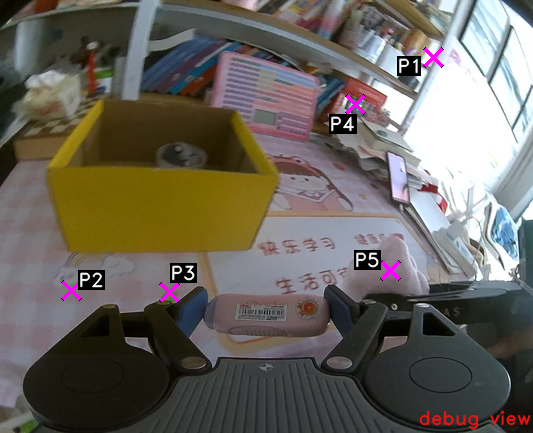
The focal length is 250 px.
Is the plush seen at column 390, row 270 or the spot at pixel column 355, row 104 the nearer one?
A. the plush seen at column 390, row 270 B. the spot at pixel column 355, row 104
A

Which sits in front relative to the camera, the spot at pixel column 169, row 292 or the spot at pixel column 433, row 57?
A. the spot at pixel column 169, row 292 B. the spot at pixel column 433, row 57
A

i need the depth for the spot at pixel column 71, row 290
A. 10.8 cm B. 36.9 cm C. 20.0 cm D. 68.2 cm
C

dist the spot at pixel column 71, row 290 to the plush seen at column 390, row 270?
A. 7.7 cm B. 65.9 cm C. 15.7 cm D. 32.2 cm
D

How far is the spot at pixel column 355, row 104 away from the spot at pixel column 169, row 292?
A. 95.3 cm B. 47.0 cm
A

